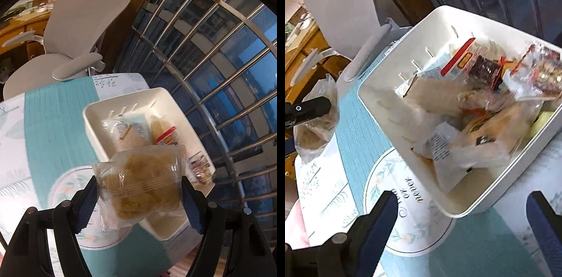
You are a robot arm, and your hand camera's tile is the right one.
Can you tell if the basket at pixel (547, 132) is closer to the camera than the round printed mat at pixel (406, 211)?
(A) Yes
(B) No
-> A
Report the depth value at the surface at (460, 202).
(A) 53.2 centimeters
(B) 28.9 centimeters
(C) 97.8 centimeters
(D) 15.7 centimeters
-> B
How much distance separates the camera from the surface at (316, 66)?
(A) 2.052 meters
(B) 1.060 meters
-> B
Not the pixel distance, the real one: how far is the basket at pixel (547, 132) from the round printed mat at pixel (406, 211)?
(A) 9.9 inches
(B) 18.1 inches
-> A
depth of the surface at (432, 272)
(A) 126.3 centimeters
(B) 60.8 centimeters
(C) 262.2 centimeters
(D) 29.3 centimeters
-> D
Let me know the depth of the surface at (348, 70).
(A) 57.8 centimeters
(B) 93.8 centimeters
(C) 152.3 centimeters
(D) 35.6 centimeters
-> A
